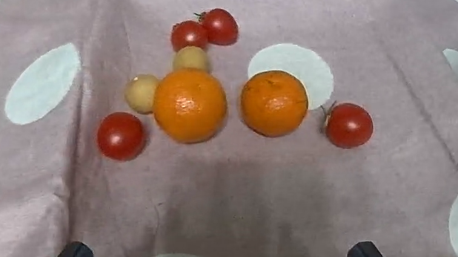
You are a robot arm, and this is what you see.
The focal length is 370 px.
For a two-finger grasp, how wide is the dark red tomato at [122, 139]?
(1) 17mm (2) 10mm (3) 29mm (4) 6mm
3
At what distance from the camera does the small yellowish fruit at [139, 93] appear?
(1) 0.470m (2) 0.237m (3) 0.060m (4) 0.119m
2
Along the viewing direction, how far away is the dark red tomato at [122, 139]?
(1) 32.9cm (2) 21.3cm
2
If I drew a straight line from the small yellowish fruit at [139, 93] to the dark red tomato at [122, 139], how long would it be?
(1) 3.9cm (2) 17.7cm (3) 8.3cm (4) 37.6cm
1
